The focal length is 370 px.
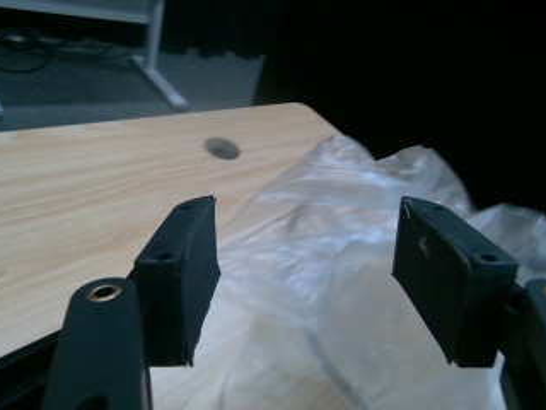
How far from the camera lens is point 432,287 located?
0.277 ft

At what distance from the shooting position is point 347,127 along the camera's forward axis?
117.5cm

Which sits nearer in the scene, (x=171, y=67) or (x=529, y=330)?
(x=529, y=330)

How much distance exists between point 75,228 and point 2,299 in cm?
8.3

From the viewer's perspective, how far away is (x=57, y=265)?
0.296 metres

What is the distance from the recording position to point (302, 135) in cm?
60.4

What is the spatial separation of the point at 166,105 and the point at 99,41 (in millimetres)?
634

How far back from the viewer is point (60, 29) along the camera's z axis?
1878mm

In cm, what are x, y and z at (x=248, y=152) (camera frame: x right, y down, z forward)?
(-3.4, -7.2, 51.2)

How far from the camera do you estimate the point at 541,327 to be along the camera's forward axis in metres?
0.057

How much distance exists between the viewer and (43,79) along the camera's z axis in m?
1.573

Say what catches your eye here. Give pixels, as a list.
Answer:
- bag [360,193]

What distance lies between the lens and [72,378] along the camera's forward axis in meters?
0.049

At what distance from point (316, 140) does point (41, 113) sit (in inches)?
50.23

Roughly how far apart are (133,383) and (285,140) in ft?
1.772

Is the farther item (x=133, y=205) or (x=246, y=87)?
(x=246, y=87)

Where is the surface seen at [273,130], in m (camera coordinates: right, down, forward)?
(0.001, -0.117, 0.583)

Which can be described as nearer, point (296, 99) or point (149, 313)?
point (149, 313)
